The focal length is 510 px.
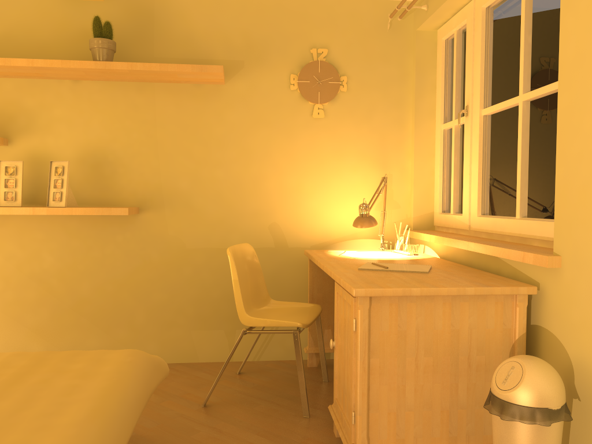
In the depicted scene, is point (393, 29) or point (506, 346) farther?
point (393, 29)

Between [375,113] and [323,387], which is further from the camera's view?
[375,113]

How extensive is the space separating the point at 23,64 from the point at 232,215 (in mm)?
1416

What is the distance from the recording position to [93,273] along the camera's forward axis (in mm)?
3135

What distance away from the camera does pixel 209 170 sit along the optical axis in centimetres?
318

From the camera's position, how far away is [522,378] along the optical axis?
1.55 m

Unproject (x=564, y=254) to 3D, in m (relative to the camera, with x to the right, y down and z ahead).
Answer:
(0.91, 0.11, 1.74)

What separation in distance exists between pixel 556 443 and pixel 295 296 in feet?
6.27

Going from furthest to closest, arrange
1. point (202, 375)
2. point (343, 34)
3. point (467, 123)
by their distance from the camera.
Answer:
point (343, 34), point (202, 375), point (467, 123)

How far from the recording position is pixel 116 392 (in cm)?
161

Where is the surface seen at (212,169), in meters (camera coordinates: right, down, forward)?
(-0.52, -0.33, 3.18)

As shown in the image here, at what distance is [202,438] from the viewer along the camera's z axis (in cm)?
220

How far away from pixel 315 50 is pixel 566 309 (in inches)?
85.4

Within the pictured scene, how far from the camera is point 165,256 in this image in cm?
318

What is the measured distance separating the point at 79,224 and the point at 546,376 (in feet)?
8.65

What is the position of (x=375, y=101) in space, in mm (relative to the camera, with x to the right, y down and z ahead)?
(508, -770, 3275)

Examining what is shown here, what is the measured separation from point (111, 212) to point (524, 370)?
2.20 meters

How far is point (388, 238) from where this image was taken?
3322 millimetres

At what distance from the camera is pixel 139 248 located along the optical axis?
3157mm

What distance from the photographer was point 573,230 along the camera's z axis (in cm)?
170

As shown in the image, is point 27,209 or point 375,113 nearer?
point 27,209

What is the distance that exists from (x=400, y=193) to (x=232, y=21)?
59.4 inches

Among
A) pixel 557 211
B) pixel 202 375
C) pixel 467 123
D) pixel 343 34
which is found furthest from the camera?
pixel 343 34
